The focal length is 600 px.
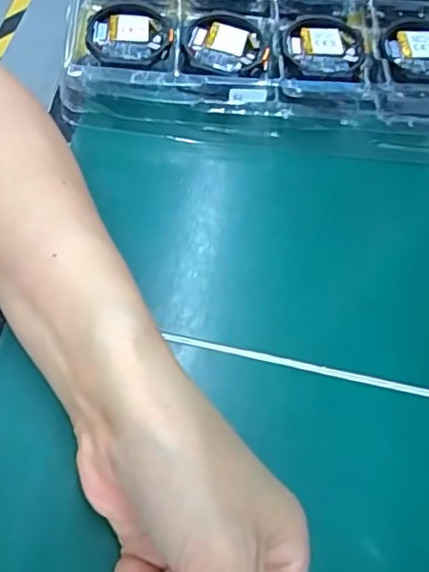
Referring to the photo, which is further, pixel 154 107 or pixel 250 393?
pixel 154 107

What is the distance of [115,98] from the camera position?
31.4 centimetres

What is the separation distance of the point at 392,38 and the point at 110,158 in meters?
0.183

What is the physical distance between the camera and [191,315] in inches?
11.76

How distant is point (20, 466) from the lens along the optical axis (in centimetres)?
26.4

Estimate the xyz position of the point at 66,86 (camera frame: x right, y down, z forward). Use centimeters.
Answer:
(-8.1, -10.9, 31.0)

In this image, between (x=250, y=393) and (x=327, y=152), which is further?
(x=327, y=152)

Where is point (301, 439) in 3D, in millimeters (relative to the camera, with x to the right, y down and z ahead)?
(37, 65, 282)

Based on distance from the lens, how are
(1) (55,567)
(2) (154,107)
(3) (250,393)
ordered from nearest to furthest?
(1) (55,567) < (3) (250,393) < (2) (154,107)

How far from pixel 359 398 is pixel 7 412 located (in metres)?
0.158

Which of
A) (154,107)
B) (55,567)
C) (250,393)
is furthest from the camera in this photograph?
(154,107)

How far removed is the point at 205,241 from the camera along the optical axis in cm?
31.1

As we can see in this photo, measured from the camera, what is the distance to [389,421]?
0.290 metres

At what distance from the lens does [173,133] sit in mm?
331

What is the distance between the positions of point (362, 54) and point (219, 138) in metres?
0.096

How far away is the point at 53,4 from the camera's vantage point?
1527 mm

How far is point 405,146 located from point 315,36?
0.269 feet

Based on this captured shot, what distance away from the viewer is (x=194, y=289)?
304 millimetres

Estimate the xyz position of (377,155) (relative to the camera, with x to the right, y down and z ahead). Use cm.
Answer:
(9.3, -7.7, 34.1)

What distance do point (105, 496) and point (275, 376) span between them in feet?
0.337

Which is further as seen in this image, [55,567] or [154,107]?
[154,107]

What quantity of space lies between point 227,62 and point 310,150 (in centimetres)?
6.8

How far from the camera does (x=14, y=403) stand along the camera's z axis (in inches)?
10.48
